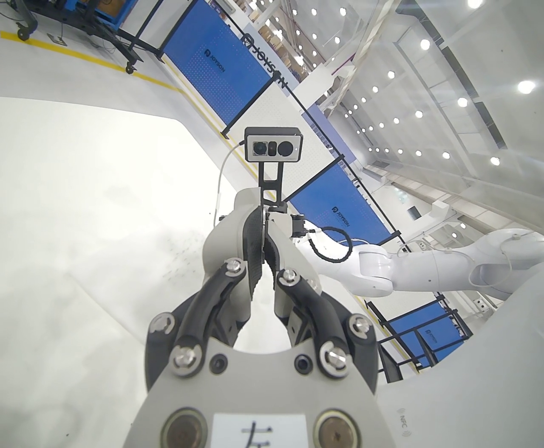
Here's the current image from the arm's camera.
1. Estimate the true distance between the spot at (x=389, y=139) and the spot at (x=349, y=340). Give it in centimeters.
787.2cm
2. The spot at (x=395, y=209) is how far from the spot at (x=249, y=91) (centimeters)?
533.3cm
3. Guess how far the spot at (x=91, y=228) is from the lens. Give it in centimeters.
27.6cm
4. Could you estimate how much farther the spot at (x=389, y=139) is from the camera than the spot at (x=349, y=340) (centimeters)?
624.1cm
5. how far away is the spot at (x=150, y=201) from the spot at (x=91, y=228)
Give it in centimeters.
12.4cm
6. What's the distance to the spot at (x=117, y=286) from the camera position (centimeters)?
26.3cm
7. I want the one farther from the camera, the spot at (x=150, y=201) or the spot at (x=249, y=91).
the spot at (x=249, y=91)
